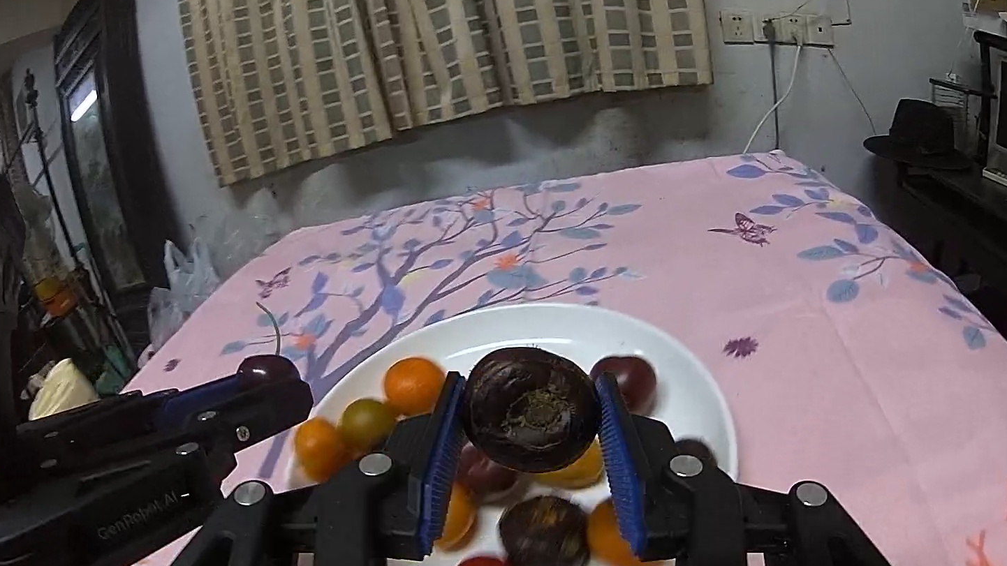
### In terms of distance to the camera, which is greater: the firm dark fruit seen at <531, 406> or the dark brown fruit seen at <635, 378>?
the dark brown fruit

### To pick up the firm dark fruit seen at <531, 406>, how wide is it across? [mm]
34 millimetres

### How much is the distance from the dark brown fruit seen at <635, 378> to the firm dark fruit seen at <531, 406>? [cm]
14.9 centimetres

